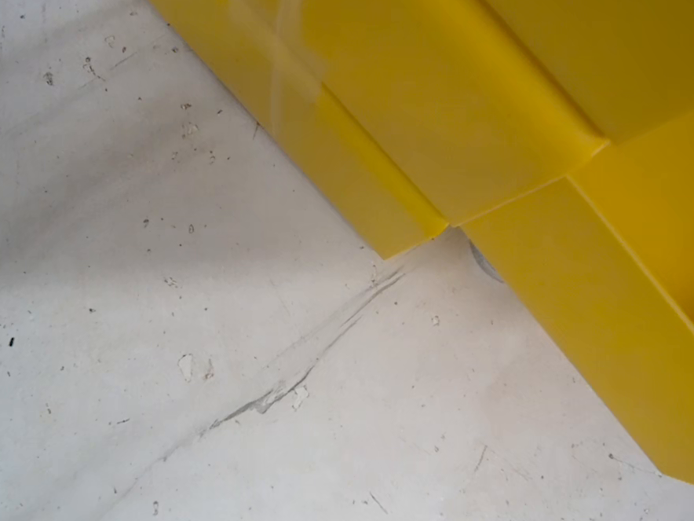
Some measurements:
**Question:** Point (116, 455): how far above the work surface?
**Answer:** 0 centimeters.

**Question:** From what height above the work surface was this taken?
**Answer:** 25 centimeters.

